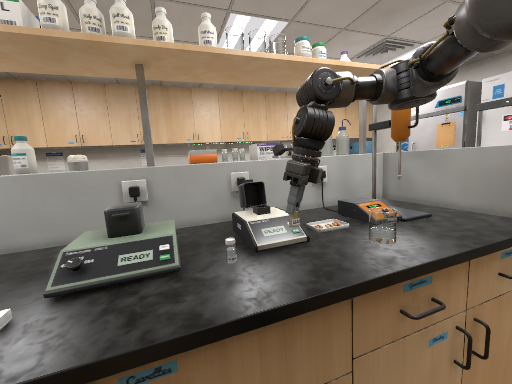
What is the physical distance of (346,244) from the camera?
26.81 inches

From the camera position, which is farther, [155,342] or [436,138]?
[436,138]

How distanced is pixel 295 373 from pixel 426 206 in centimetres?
99.0

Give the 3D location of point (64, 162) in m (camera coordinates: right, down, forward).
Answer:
(-2.987, -0.460, 3.631)

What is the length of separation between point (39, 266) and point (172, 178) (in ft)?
1.556

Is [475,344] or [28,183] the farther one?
[28,183]

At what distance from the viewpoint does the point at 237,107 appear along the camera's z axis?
4.133 m

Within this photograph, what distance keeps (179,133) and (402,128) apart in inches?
139.72

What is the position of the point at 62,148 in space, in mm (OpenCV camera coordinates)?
(-2960, -665, 3561)

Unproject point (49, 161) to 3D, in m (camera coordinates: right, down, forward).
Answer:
(-3.162, -0.467, 3.564)

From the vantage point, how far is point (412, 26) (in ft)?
7.865

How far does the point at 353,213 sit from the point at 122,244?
0.797 meters

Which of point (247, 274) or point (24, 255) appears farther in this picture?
point (24, 255)

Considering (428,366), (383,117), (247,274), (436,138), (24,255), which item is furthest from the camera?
(383,117)

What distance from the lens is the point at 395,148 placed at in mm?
4886

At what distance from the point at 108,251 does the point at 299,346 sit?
1.587 feet

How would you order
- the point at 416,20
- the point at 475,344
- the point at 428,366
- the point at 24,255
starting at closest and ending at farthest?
the point at 428,366, the point at 475,344, the point at 24,255, the point at 416,20

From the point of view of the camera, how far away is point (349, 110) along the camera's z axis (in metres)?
4.972

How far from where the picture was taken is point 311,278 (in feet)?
1.646

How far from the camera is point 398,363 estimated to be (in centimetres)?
57.3

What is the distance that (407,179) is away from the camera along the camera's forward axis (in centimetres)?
119.6

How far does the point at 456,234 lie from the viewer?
2.321ft

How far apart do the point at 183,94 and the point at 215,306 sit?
3.989m
